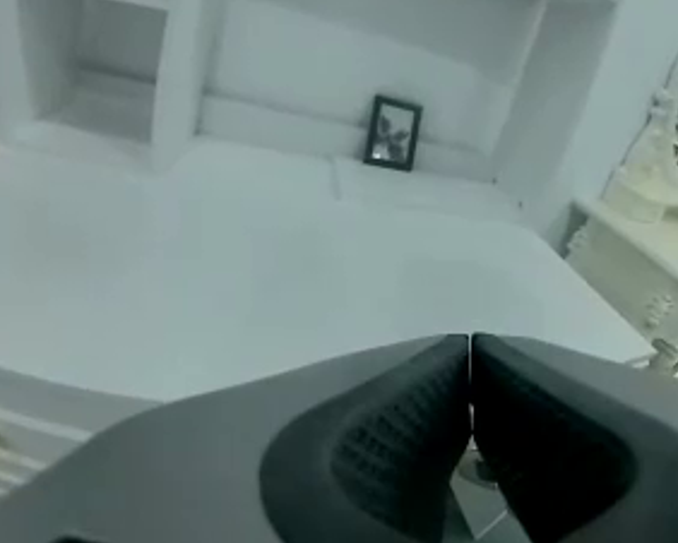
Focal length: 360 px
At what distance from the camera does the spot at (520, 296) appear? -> ~51.6 cm
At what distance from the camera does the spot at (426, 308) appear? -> ~46.5 cm
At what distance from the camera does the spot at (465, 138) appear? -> ~84.0 cm
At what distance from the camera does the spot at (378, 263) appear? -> ~53.5 cm
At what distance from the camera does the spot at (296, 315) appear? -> ~42.4 cm
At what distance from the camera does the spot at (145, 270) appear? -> ~42.8 cm
